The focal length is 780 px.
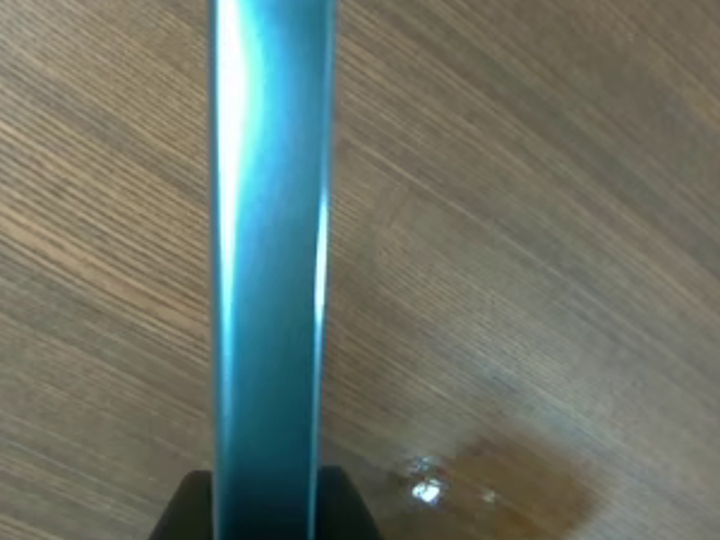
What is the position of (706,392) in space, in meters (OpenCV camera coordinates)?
(0.167, 0.059, 0.404)

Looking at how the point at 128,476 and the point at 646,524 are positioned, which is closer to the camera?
the point at 128,476

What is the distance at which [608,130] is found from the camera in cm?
35.5

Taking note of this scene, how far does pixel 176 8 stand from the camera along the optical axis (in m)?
0.268

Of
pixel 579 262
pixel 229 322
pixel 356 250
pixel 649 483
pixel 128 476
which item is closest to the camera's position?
pixel 229 322

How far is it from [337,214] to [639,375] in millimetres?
174

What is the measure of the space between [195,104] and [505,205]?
5.48 inches

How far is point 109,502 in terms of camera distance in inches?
11.33

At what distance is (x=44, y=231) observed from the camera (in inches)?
10.31

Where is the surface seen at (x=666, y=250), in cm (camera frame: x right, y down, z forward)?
(14.0, -0.9, 37.9)

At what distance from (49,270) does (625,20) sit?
0.863 ft

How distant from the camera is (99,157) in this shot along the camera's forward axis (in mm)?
266

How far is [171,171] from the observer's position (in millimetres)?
277

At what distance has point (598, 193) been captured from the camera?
1.175ft

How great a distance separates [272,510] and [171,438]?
24.1 cm

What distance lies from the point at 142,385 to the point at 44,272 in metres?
0.056

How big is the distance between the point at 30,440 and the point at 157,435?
0.047 meters

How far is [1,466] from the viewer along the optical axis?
0.269m

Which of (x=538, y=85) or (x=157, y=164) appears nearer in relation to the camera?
(x=157, y=164)

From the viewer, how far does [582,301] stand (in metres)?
0.364

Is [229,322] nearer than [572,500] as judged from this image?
Yes

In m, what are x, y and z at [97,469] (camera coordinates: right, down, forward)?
(-0.098, 0.074, 0.284)

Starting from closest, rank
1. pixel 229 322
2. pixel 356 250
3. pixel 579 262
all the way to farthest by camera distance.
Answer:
pixel 229 322 < pixel 356 250 < pixel 579 262
